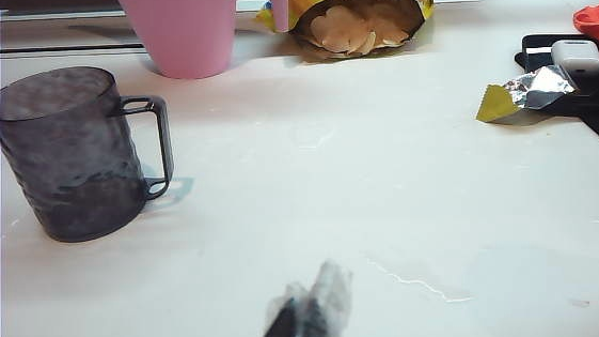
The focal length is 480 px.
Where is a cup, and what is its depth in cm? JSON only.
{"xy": [65, 132], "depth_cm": 30.8}
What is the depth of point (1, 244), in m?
0.338
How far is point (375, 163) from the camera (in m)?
0.400
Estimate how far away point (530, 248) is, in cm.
31.2
